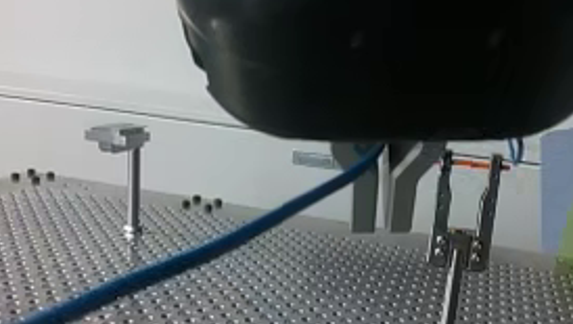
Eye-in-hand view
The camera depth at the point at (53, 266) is 22.6 inches.
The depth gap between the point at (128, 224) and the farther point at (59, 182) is 7.0 inches.
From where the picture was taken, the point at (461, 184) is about 45.2 inches away.
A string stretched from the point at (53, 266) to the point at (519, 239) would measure 32.4 inches.
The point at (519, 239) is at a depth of 43.6 inches.
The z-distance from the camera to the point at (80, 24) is 65.1 inches.
